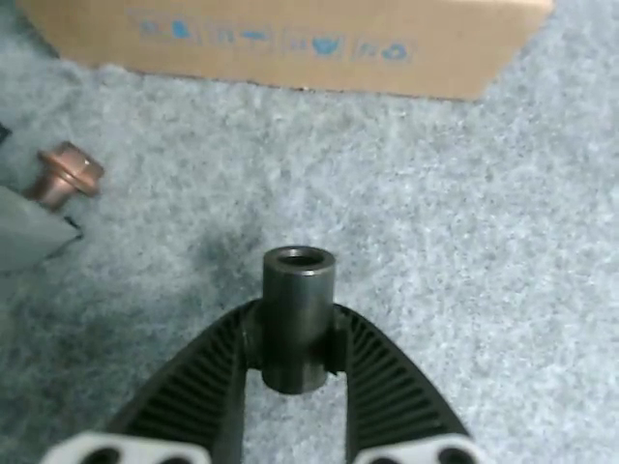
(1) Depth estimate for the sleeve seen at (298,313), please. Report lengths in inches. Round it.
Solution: The camera is 4 inches from the sleeve seen at (298,313).
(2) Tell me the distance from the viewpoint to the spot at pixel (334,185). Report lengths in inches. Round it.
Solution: Maybe 6 inches.
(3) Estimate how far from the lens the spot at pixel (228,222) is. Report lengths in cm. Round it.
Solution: Looks like 15 centimetres.
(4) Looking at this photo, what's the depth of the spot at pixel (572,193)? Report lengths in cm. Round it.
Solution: The depth is 16 centimetres.
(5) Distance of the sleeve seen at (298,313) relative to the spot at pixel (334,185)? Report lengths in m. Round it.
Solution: ~0.06 metres
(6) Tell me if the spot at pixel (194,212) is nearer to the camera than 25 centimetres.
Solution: Yes
